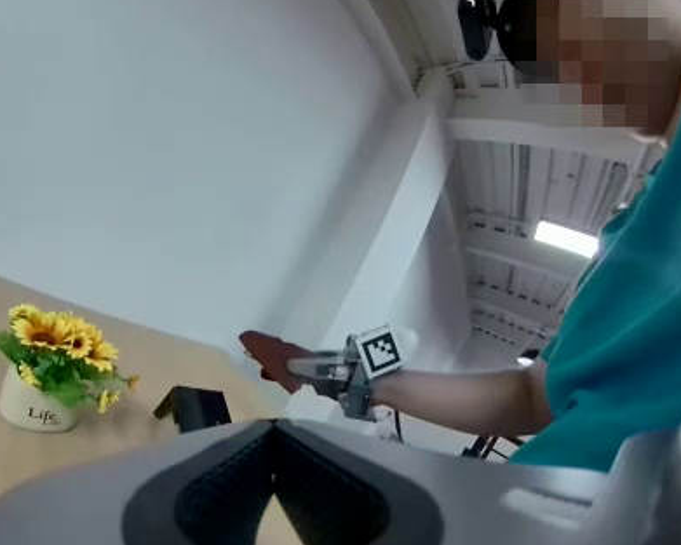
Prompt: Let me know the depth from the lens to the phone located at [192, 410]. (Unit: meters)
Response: ~0.37 meters

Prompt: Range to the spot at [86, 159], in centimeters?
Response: ~49 centimeters

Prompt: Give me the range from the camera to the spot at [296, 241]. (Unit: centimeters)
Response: ~122 centimeters

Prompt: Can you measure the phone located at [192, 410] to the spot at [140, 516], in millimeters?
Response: ~435 millimeters

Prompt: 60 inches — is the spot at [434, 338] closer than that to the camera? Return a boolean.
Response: false

